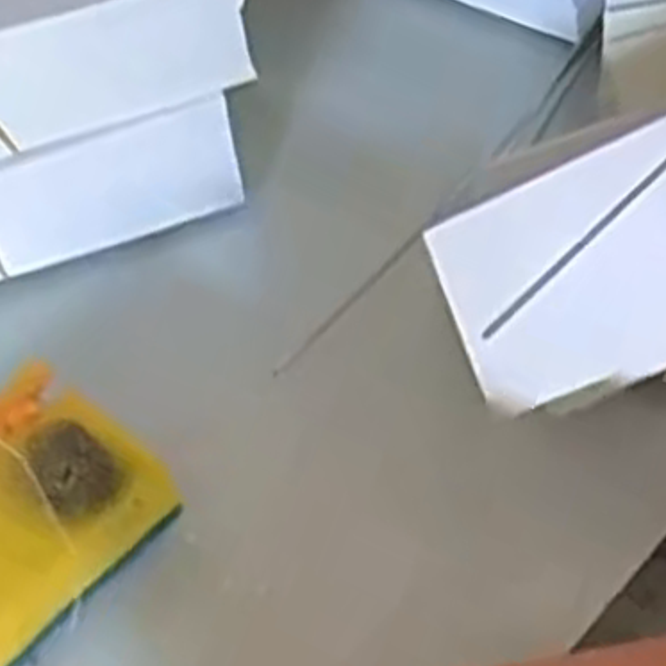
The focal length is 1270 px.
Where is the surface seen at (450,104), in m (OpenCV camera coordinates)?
(0.055, -0.107, 0.593)

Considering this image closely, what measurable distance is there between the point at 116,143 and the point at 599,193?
18.4 centimetres

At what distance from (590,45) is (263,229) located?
15.0 cm

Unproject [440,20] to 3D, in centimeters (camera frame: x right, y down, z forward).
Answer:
(4.8, -14.2, 57.6)

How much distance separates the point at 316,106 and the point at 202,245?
0.136 m

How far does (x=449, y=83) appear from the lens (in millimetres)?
587

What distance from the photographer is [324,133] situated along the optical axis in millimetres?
619

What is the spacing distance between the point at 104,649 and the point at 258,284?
0.547 ft

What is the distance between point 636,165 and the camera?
0.381m

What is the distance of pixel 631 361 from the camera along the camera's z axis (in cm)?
39.4

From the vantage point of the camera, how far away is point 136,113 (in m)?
0.460

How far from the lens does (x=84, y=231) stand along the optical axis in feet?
1.619

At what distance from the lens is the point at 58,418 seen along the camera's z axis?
1.369 feet

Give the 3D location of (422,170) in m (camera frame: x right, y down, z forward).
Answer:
(0.043, -0.078, 0.611)

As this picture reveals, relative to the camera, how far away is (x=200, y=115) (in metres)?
0.472

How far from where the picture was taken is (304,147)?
62.9 cm
